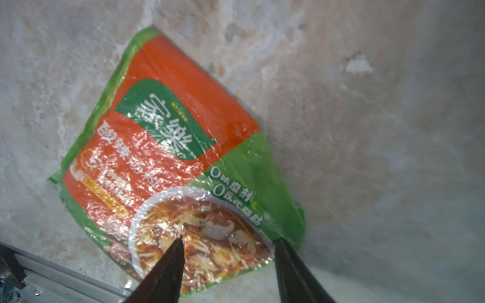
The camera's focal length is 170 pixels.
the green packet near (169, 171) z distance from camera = 9 centimeters.
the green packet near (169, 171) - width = 12 centimeters.
